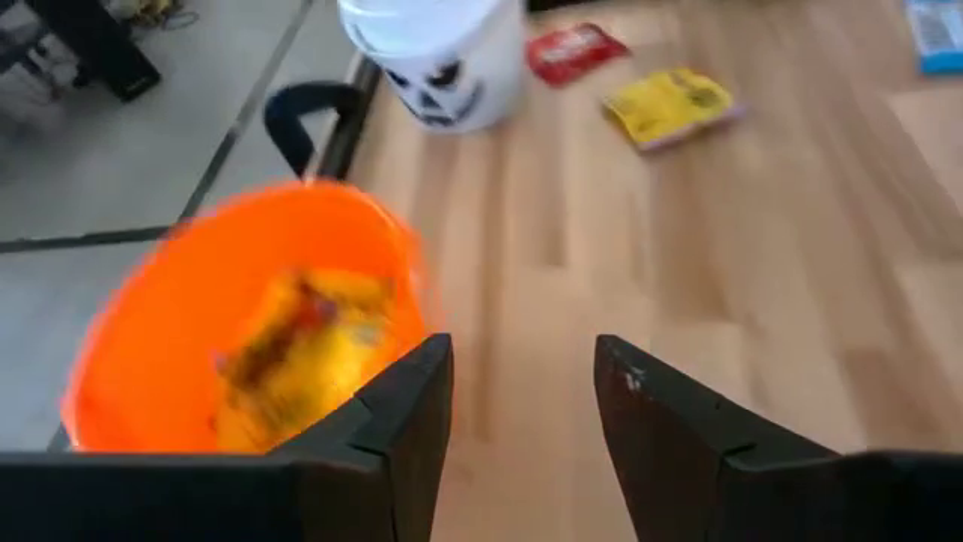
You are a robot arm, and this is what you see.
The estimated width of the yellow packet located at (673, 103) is eight centimetres.
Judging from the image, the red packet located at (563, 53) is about eight centimetres long.
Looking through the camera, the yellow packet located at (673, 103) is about thirty-seven centimetres away.
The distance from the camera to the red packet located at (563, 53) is forty-four centimetres.
